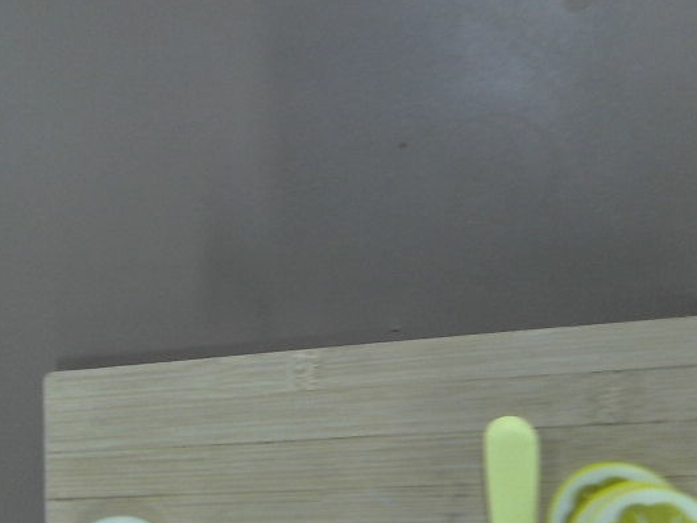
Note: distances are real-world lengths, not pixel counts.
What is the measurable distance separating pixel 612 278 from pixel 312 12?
0.209 m

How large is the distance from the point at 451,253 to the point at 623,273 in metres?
0.080

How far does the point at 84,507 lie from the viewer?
30.6 centimetres

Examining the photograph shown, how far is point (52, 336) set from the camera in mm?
340

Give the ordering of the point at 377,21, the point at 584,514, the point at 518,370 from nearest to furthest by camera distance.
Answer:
the point at 584,514
the point at 518,370
the point at 377,21

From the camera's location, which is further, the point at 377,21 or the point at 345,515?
the point at 377,21

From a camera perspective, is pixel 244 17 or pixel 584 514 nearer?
pixel 584 514

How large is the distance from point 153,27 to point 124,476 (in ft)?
0.817

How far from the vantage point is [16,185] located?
358mm

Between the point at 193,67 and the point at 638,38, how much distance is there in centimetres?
23.4

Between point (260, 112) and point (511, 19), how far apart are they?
0.140 m

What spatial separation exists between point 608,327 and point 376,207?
0.123 m

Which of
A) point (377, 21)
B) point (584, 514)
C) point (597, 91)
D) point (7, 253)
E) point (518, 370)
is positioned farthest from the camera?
point (7, 253)

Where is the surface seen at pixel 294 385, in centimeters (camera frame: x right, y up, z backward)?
(-2.6, -5.9, -29.3)

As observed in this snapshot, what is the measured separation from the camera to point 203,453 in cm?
29.7

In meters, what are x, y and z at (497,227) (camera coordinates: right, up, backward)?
(0.073, 0.017, -0.300)

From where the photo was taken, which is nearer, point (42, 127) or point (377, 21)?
point (377, 21)

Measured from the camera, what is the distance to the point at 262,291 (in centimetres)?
31.9

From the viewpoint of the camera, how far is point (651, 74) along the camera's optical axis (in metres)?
0.295

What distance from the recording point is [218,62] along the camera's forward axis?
341 millimetres

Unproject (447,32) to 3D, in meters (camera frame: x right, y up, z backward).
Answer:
(0.051, 0.120, -0.317)

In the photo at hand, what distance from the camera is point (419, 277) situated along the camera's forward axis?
0.304 m

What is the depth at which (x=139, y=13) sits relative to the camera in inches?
14.00
